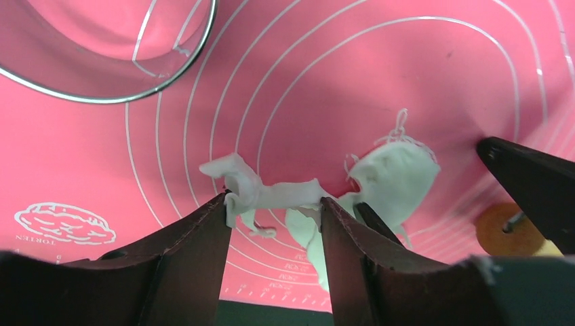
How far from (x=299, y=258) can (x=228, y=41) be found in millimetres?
149

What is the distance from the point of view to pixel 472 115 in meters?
0.155

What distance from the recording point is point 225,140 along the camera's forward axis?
140mm

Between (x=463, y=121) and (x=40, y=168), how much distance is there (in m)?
0.210

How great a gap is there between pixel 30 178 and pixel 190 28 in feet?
0.342

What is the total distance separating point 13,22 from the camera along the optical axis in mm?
99

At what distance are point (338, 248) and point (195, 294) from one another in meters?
0.049

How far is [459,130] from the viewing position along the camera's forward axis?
15.9cm

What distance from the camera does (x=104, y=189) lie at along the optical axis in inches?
5.71

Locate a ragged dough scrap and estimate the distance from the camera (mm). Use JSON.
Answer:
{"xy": [236, 173], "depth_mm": 143}

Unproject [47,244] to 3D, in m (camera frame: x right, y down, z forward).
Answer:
(-0.132, 0.043, 0.161)

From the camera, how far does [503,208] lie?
19.9 centimetres

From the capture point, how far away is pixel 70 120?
0.122 m

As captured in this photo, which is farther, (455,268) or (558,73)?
(558,73)

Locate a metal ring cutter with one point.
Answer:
[108,51]

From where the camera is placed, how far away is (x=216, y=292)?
119 mm

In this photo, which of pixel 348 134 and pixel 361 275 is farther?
pixel 348 134

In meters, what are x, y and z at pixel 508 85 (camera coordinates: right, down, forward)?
(0.113, -0.041, 0.147)

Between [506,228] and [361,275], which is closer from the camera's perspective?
[361,275]
